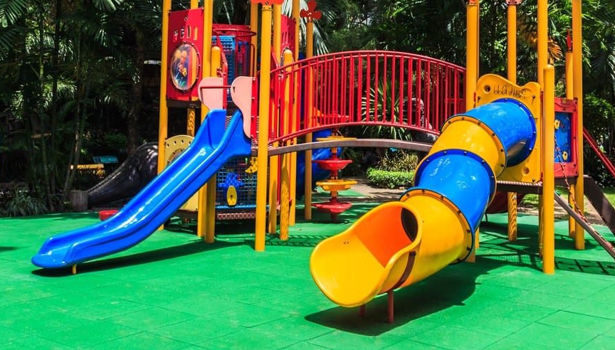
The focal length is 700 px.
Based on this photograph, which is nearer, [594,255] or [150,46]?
[594,255]

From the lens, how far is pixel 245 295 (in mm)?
6596

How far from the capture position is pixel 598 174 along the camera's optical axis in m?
21.3

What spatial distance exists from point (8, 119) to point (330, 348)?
15.8 metres

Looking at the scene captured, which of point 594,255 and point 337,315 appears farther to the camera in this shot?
point 594,255

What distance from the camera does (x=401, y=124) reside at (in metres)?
9.09

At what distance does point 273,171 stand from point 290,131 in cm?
64

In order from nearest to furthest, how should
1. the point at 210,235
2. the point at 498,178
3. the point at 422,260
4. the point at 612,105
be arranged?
the point at 422,260, the point at 498,178, the point at 210,235, the point at 612,105

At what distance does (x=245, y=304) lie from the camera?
621cm

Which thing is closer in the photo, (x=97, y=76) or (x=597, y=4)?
(x=97, y=76)

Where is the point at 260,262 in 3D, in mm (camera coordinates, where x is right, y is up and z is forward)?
(-564, -1063, 8433)

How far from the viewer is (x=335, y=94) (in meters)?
9.57

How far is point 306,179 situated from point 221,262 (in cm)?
461

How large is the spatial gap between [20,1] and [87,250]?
256 inches

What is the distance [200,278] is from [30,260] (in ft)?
7.81

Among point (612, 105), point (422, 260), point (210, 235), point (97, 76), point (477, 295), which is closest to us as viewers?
point (422, 260)

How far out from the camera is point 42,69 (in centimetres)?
1323

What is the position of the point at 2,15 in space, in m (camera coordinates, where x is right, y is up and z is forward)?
(-5.22, 2.73, 11.88)

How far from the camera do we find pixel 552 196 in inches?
319

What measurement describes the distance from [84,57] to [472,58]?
7890mm

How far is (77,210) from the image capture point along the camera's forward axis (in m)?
13.8

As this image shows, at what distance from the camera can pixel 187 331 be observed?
17.3 feet

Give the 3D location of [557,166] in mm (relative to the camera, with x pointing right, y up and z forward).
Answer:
(3228, 115, 9072)
